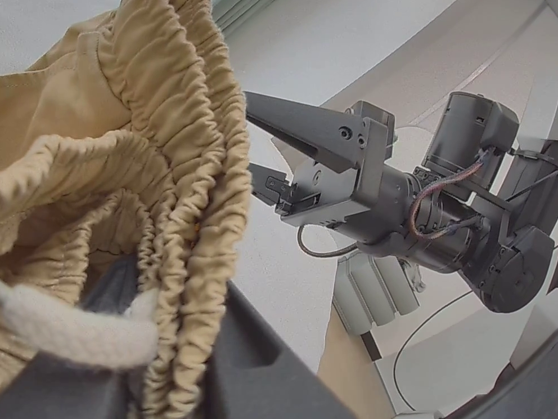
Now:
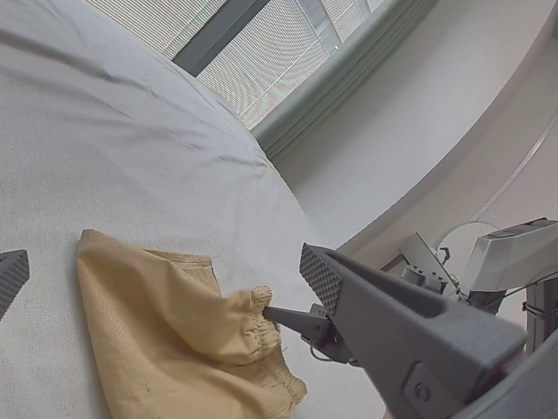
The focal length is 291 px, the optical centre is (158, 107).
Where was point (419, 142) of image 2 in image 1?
[363, 37]
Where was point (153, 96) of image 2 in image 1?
out of view
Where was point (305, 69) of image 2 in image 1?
out of view
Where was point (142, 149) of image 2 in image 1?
out of view
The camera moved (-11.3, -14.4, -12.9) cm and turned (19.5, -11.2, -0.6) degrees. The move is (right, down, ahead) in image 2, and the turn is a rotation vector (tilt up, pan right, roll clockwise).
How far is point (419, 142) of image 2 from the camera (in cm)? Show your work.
In image 1: (363, 37)
Lens distortion: too large to triangulate
Depth ≈ 144.6 cm
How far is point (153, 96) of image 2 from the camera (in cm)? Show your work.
In image 1: out of view, so can't triangulate
Depth ≈ 79.4 cm
